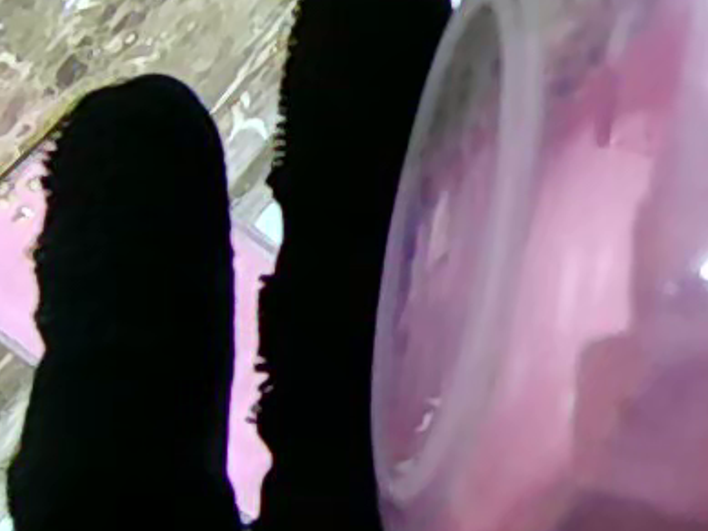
Seen from the camera, the spot at pixel (x=19, y=342) lies at a depth of 268 mm.
The range offset of the spot at pixel (x=22, y=79) beyond the spot at pixel (x=84, y=244) is 112 mm.
From the lens, the spot at pixel (x=705, y=220) is about 66 mm away.
From the viewpoint of this photo, the spot at pixel (x=667, y=320) is 67 mm away.
Of the pair the spot at pixel (x=131, y=164) and the spot at pixel (x=55, y=75), the one farther out is the spot at pixel (x=55, y=75).
Going straight from the spot at pixel (x=55, y=75) to the spot at pixel (x=705, y=220) covers 211 mm.
